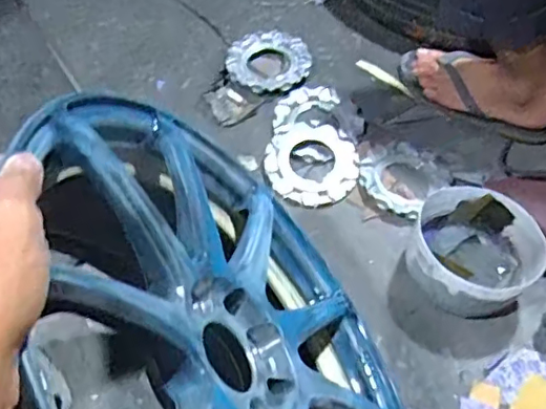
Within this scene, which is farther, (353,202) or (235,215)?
(353,202)

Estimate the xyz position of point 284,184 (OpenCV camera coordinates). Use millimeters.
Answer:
(16, -29, 873)

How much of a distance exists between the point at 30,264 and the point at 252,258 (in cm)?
28.2

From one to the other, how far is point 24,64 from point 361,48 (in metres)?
0.546

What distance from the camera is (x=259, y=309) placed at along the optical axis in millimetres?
515

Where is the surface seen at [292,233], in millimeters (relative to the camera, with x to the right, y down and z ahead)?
(20, 30, 644)

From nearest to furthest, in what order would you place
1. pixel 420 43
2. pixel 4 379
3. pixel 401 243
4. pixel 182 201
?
pixel 4 379
pixel 182 201
pixel 401 243
pixel 420 43

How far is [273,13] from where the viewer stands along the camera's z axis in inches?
41.51

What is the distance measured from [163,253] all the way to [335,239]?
44.1 cm

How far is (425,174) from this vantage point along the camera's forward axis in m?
0.895

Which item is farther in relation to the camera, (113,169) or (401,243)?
(401,243)

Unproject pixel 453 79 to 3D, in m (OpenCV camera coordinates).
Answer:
(0.279, -0.194, 0.947)

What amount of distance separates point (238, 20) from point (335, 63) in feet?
0.596

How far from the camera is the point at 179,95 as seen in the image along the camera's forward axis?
95.8 centimetres

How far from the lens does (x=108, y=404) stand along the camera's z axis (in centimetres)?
70.6

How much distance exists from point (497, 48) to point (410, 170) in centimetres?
20.6

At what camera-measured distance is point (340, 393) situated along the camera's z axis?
0.501 m

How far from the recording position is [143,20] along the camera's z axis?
1.040 metres

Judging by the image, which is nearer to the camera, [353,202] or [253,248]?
[253,248]

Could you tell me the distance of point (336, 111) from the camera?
942 mm

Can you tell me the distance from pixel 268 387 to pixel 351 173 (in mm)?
449

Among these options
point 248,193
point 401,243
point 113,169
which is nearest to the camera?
point 113,169

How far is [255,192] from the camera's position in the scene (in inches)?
24.58
